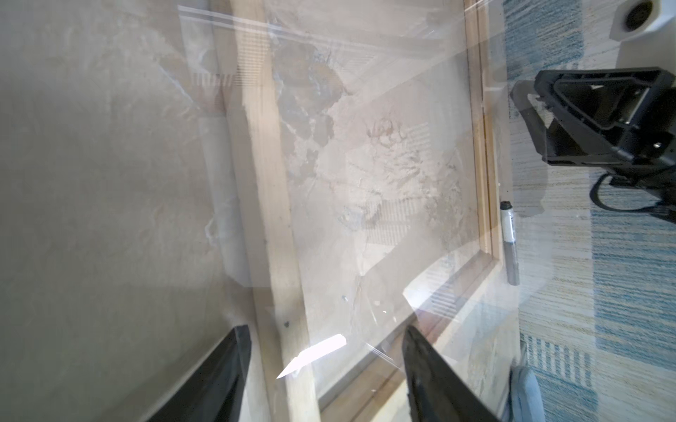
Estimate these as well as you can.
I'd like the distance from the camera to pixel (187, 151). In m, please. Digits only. 0.093
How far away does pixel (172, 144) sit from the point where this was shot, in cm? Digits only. 9.0
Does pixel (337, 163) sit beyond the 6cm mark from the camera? Yes.
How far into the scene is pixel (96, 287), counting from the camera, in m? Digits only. 0.076
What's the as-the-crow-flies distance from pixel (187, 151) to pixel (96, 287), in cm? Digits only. 5.2
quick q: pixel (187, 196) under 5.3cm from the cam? No.
